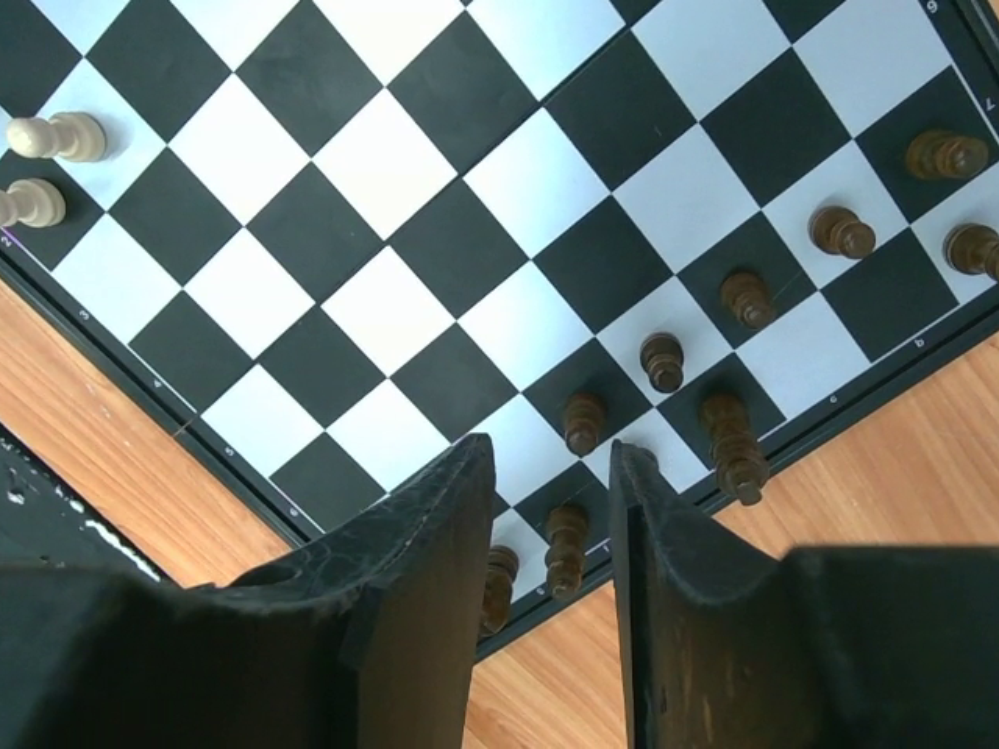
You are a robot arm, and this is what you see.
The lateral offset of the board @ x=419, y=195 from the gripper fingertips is 4.8 cm left.
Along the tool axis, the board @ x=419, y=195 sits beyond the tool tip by 10.9 cm.
